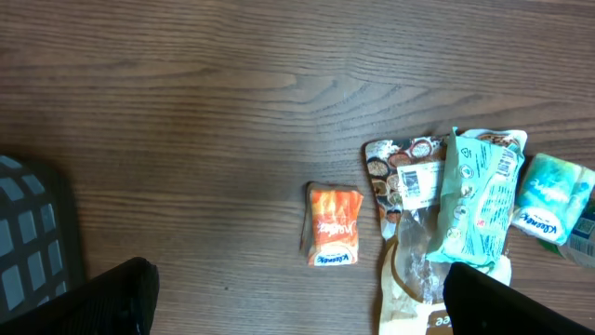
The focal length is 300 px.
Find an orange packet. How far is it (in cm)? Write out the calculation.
Position in the image: (329, 234)
Edge pixels: (328, 265), (335, 185)
Size in the image = √((335 - 328)² + (265 - 185)²) = 80 px
Real size ≈ 7.5 cm
Depth = focal length × real size / size in the image = 300 × 7.5 / 80 = 28.1 cm
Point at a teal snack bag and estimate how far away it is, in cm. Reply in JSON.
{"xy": [484, 152], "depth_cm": 26.4}
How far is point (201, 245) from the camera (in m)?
0.30
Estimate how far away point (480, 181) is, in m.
0.26
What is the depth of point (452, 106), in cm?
29.9
